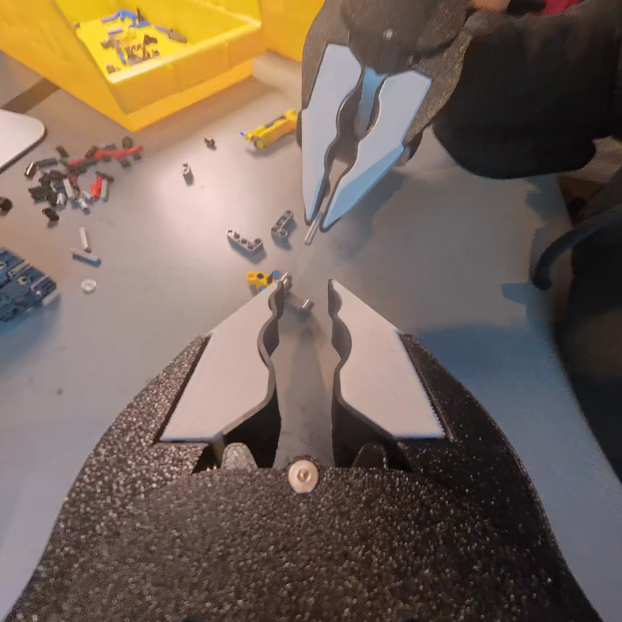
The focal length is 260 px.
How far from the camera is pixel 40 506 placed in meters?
0.14

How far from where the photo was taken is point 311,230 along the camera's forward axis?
0.15 meters

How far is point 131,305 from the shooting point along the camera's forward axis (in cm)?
19.0

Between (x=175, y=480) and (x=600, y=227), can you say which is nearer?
(x=175, y=480)

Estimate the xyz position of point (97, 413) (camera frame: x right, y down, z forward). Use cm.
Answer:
(-12.8, 6.2, 15.6)

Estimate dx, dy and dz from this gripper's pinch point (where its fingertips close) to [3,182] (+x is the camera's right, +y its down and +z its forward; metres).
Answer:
(-0.276, -0.100, 0.081)

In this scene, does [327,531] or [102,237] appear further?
[102,237]

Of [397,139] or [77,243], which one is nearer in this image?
[397,139]

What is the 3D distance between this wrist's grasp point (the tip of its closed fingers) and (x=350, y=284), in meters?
0.07

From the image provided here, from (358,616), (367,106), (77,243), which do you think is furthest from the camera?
(77,243)

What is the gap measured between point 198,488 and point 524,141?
1.342ft

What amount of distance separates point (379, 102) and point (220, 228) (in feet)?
0.49

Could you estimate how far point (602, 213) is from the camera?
19.9cm

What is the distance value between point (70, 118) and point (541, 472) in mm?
520

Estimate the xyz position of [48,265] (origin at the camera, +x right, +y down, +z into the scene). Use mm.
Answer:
(-201, -35, 199)

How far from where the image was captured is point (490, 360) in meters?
0.19

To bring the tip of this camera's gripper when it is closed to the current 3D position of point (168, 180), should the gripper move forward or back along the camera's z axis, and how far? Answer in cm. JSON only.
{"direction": "forward", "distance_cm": 9.8}

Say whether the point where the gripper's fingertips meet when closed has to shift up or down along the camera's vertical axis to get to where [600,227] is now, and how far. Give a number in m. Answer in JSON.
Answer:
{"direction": "up", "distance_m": 0.047}

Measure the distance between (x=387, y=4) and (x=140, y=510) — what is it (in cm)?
24.3

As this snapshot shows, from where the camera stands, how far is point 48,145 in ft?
0.85

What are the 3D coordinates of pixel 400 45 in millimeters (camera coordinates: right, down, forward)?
(51, -150, 148)

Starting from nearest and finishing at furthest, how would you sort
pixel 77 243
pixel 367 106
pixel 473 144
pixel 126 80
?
pixel 367 106, pixel 77 243, pixel 126 80, pixel 473 144

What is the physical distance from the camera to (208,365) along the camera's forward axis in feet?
0.27

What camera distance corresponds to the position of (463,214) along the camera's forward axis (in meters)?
0.26

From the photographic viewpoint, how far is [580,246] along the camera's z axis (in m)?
0.23

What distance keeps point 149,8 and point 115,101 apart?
0.932 ft

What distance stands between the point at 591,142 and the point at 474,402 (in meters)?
0.41
